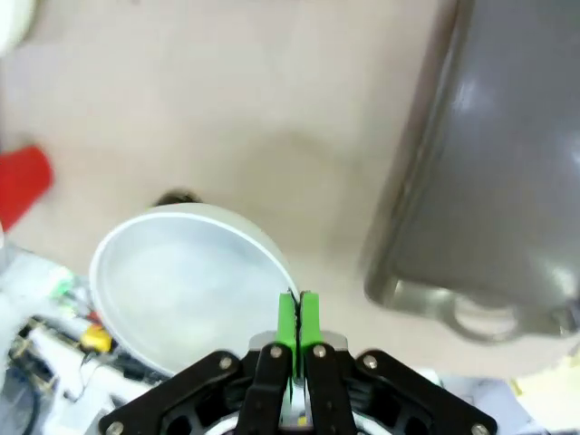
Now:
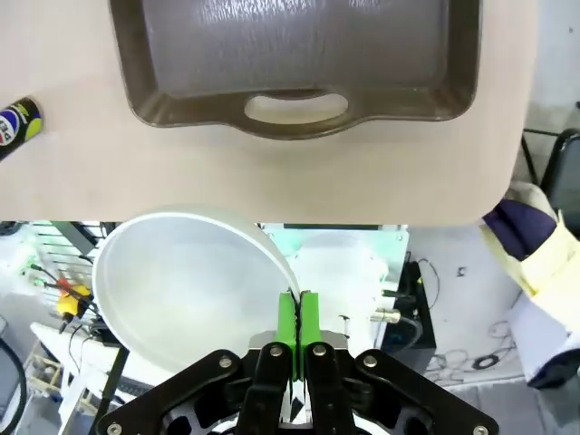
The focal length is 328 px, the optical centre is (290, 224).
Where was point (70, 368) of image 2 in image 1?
[70, 383]
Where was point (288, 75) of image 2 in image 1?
[489, 288]
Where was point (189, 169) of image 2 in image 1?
[367, 324]
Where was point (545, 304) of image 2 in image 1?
[526, 404]
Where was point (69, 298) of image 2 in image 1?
[101, 332]
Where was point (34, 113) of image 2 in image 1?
hidden
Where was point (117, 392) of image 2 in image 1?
hidden
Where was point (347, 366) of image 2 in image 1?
on the gripper
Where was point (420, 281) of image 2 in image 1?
hidden
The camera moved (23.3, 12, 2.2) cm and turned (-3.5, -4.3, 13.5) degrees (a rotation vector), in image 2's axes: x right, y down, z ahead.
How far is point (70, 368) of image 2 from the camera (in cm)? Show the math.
Same point in image 1: (70, 383)
Lens distortion: too large to triangulate
Depth by eye ≈ 89.9 cm
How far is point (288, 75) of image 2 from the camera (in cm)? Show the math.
Same point in image 1: (489, 288)
Lens distortion: too large to triangulate
Depth by eye ≈ 25.1 cm
